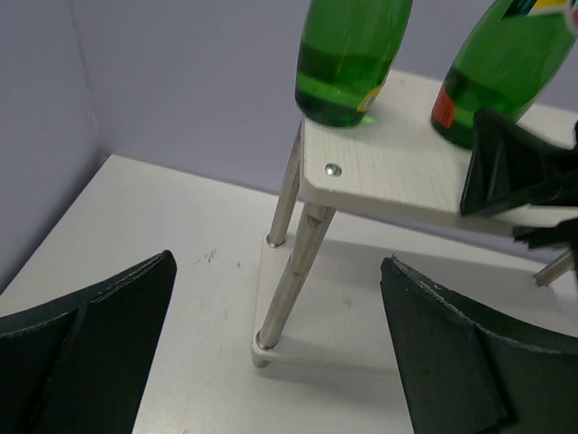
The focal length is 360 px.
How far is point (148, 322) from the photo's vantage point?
12.4 cm

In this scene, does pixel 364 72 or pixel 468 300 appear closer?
pixel 468 300

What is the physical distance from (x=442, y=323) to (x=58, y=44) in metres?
0.61

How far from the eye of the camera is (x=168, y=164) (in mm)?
697

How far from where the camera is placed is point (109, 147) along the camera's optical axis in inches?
26.98

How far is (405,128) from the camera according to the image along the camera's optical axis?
11.93 inches

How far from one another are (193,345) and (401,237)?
430mm

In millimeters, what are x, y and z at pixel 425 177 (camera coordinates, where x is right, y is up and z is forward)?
(99, 29, 264)

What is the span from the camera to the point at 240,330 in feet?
1.70

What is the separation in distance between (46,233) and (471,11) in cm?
67.9

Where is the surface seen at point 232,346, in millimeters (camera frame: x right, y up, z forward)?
(-79, -179, 502)

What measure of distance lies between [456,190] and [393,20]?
0.12 meters

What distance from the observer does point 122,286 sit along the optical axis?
0.10 m

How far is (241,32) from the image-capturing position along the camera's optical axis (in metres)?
0.51

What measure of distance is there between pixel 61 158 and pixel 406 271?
2.004 feet

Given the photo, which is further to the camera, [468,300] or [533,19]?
[533,19]

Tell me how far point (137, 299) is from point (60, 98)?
54.9 cm

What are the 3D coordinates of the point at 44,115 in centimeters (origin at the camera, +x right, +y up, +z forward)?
(-34.4, 14.3, 51.0)

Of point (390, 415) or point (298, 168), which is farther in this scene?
point (390, 415)

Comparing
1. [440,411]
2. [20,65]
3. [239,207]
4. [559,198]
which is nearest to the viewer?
[440,411]

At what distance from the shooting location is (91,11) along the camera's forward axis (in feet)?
1.68

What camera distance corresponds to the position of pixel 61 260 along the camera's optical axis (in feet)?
1.75

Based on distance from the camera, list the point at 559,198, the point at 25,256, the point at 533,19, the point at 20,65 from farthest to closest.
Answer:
the point at 25,256 → the point at 20,65 → the point at 533,19 → the point at 559,198
